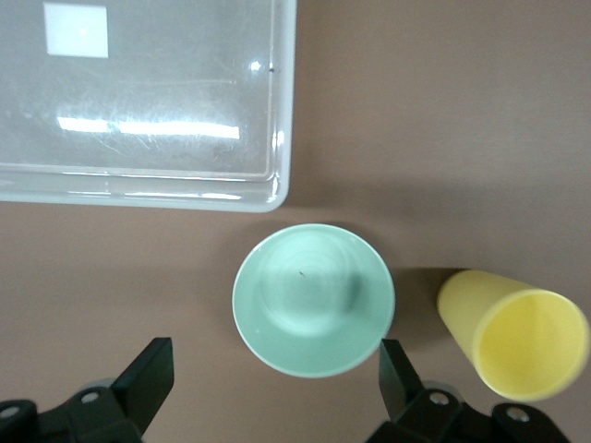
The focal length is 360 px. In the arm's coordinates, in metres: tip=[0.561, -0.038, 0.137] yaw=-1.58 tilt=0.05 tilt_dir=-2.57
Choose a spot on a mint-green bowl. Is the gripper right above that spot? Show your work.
Mint-green bowl: pixel (312, 299)
Going straight down, the gripper lands at: (281, 277)
Offset right in the image ≈ 0.025 m
Offset up in the image ≈ -0.021 m
Image right, in the arm's axes = (cos(yaw), sin(yaw)) = (cos(-1.58), sin(-1.58)) = (-0.009, -1.000)
Image up, in the arm's axes = (-sin(yaw), cos(yaw)) = (1.000, -0.009)
Move = offset right × image right + offset up × image up = 0.025 × (-0.009, -1.000) + (-0.021) × (1.000, -0.009) = (-0.021, -0.025) m
Goal = tip + move = (0.561, -0.038) + (-0.021, -0.025) = (0.540, -0.063) m
Distance to move = √((-0.021)² + (-0.025)²) = 0.033 m
Lined up (within 0.02 m)? 0.033 ≥ 0.02, so no
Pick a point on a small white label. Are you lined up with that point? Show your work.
Small white label: pixel (77, 32)
Going straight down, the gripper lands at: (281, 277)
Offset right in the image ≈ -0.149 m
Offset up in the image ≈ 0.196 m
Image right, in the arm's axes = (cos(yaw), sin(yaw)) = (cos(-1.58), sin(-1.58)) = (-0.009, -1.000)
Image up, in the arm's axes = (-sin(yaw), cos(yaw)) = (1.000, -0.009)
Move = offset right × image right + offset up × image up = -0.149 × (-0.009, -1.000) + 0.196 × (1.000, -0.009) = (0.197, 0.147) m
Goal = tip + move = (0.561, -0.038) + (0.197, 0.147) = (0.758, 0.109) m
Distance to move = √(0.197² + 0.147²) = 0.246 m
Lined up (within 0.02 m)? 0.246 ≥ 0.02, so no
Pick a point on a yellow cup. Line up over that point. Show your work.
Yellow cup: pixel (522, 334)
Going straight down, the gripper lands at: (281, 277)
Offset right in the image ≈ 0.185 m
Offset up in the image ≈ -0.039 m
Image right, in the arm's axes = (cos(yaw), sin(yaw)) = (cos(-1.58), sin(-1.58)) = (-0.009, -1.000)
Image up, in the arm's axes = (-sin(yaw), cos(yaw)) = (1.000, -0.009)
Move = offset right × image right + offset up × image up = 0.185 × (-0.009, -1.000) + (-0.039) × (1.000, -0.009) = (-0.041, -0.185) m
Goal = tip + move = (0.561, -0.038) + (-0.041, -0.185) = (0.520, -0.223) m
Distance to move = √((-0.041)² + (-0.185)²) = 0.189 m
Lined up before moving (within 0.02 m)? 0.189 ≥ 0.02, so no
